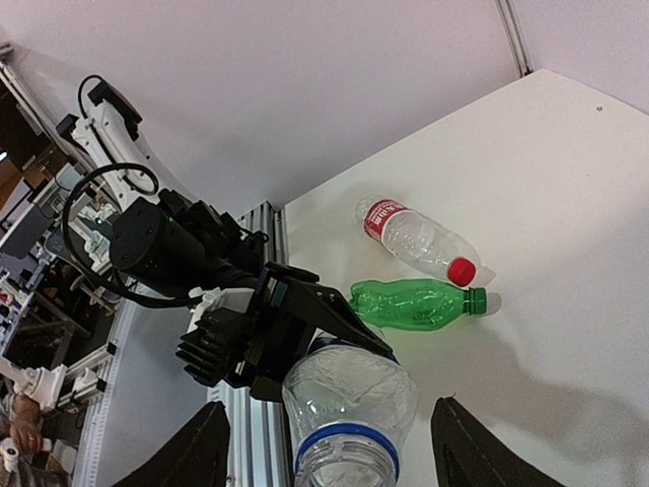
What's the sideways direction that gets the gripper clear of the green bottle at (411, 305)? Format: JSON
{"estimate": "left"}
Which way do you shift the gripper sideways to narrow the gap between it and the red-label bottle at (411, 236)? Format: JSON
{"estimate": "right"}
